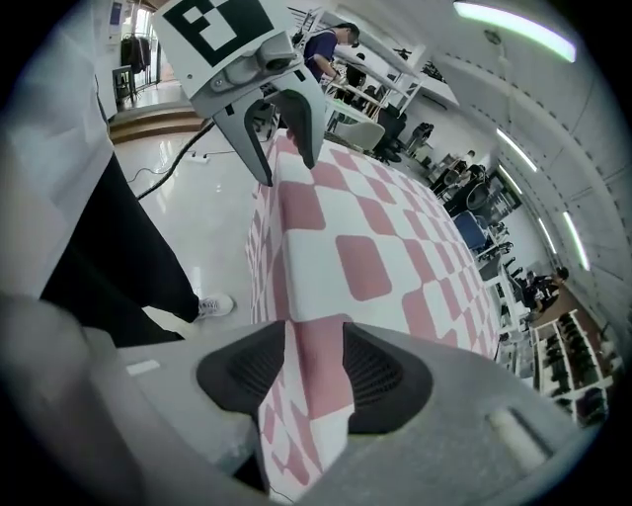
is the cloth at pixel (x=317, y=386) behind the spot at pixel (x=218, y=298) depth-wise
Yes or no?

no

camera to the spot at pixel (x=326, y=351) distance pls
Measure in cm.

11.3 centimetres

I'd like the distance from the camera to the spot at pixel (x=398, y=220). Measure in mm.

271 millimetres

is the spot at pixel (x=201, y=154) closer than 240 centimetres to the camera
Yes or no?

yes

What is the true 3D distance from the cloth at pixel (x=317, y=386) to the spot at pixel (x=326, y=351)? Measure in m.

0.031 metres

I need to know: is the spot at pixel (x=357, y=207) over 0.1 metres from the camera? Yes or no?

yes

